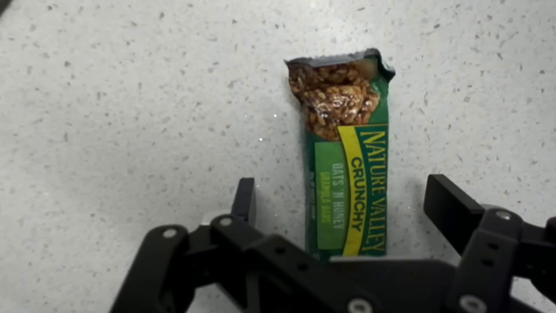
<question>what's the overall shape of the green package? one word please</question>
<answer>rectangular</answer>
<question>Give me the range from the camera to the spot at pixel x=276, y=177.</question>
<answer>I'd estimate 0.171 m.</answer>
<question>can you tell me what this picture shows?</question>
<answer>a green nature valley oats 'n honey granola bar wrapper lies on a speckled light surface, with black gripper fingers on either side of its lower end.</answer>
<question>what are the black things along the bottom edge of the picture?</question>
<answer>they're parts of a gripper, including its fingers.</answer>
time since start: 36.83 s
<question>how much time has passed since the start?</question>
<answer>36.83 s have passed since the start.</answer>
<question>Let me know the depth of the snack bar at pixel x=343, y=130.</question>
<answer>It's roughly 0.149 m from the lens.</answer>
